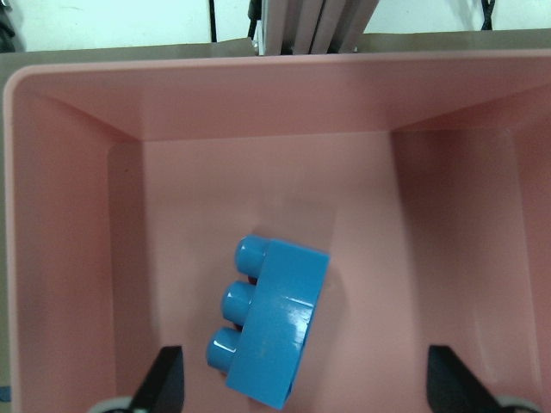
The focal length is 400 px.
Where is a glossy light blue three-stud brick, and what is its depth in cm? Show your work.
Location: (259, 356)
Opposite edges: (243, 393), (287, 241)
Span in pixels = √((287 − 243)² + (393 − 241)²) = 158 px
Real span ≈ 9.3 cm
Depth = focal length × real span / span in pixels = 400 × 9.3 / 158 = 23.5 cm
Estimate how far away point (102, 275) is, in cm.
25.9
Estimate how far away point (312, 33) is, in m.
0.244
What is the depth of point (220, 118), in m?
0.252
